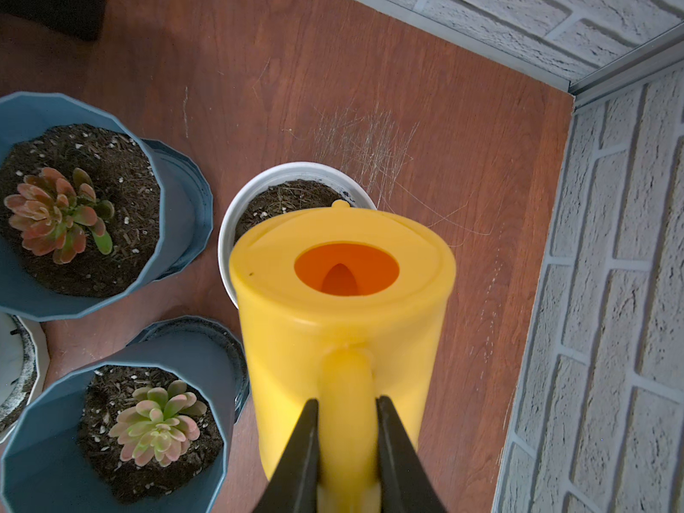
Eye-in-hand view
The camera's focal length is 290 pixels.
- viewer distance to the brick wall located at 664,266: 0.306 meters
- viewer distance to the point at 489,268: 0.395 meters
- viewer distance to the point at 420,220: 0.372 meters
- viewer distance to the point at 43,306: 0.204 meters
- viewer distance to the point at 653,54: 0.337 meters
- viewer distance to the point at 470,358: 0.396 meters
